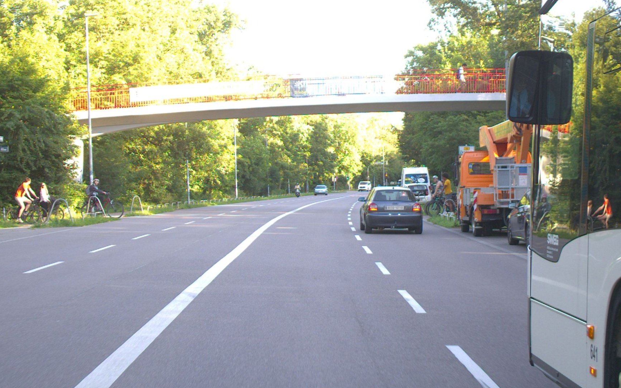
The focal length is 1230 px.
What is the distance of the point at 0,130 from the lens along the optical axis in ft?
184

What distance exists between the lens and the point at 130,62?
73.9 metres

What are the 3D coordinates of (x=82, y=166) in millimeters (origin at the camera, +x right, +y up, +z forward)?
(-10751, 1265, 58205)

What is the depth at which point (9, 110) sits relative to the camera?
2250 inches

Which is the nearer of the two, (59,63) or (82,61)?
(59,63)

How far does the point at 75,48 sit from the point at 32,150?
17.0m

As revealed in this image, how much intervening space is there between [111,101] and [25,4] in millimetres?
10690

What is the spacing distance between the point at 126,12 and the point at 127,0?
1.25m

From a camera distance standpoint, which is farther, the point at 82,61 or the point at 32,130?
the point at 82,61

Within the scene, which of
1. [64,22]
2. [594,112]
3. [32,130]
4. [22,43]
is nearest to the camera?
[594,112]

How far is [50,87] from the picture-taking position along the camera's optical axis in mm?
58172

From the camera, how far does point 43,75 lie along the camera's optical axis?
58534mm

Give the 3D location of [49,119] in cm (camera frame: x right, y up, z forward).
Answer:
(-1206, 345, 5693)

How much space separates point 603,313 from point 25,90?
53.4 metres

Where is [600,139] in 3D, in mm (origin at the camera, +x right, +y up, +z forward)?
(1556, 289, 6646)

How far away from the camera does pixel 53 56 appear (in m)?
69.4

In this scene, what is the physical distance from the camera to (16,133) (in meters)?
49.2

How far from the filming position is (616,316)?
247 inches

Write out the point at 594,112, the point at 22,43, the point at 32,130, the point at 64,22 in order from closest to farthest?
the point at 594,112, the point at 32,130, the point at 22,43, the point at 64,22

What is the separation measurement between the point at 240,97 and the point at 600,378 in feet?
192

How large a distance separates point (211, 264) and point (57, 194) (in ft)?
102

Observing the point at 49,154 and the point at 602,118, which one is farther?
the point at 49,154

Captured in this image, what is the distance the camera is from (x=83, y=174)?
60.5 meters
